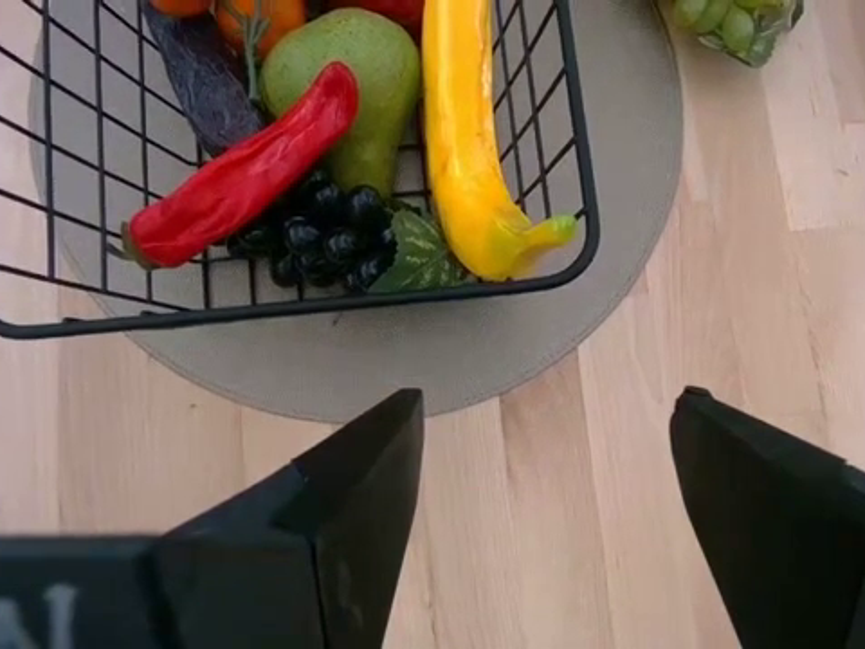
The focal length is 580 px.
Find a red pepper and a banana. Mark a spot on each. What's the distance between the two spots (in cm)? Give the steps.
Red pepper: at (242, 172), depth ≈ 25.8 cm
Banana: at (458, 145), depth ≈ 26.5 cm
Difference across the image ≈ 9.7 cm
Depth difference = 26.5 − 25.8 = 0.7 cm
Total distance = √(difference across the image² + depth difference²) = √(9.7² + 0.7²) = 9.7 cm
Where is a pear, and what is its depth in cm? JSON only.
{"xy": [350, 63], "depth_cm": 27.6}
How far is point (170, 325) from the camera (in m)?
0.200
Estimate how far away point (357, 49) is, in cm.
27.7
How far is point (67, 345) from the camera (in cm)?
31.1
